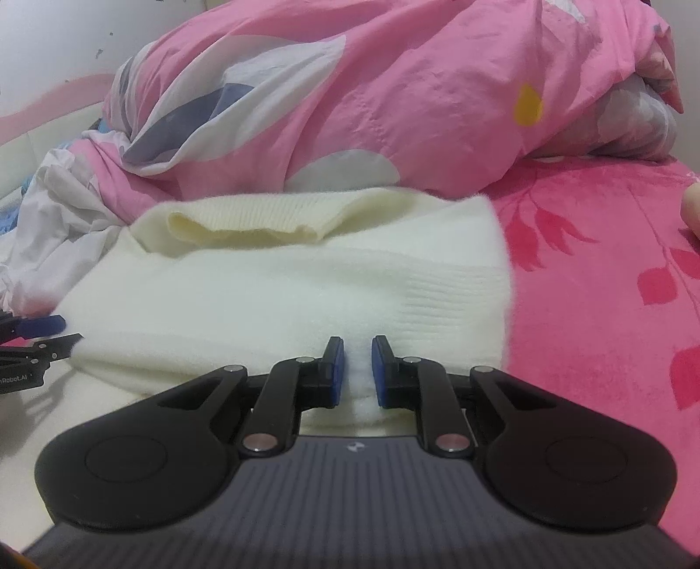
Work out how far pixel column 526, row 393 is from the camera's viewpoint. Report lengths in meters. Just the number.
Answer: 0.074
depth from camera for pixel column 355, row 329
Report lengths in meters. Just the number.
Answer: 0.152
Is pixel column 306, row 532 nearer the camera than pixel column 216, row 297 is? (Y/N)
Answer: Y
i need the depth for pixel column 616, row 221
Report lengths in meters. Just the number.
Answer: 0.249
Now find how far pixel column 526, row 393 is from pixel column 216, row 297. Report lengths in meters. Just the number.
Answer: 0.185
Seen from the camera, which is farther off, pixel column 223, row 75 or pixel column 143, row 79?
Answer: pixel column 143, row 79
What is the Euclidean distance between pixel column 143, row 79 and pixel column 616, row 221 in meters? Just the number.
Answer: 0.587
